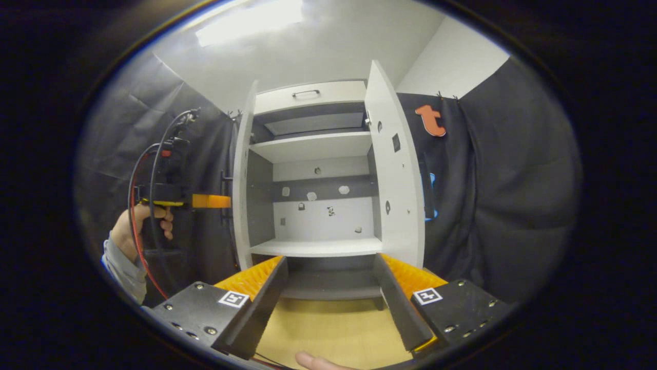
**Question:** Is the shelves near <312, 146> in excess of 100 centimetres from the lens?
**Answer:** no

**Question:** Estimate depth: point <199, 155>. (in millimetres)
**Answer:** 804 millimetres

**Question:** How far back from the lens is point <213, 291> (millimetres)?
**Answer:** 59 millimetres

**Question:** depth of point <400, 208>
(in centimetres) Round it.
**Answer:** 31 centimetres

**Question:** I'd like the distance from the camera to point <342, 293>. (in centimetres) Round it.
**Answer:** 51 centimetres

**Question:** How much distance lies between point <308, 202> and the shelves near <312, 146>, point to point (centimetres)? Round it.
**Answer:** 29 centimetres

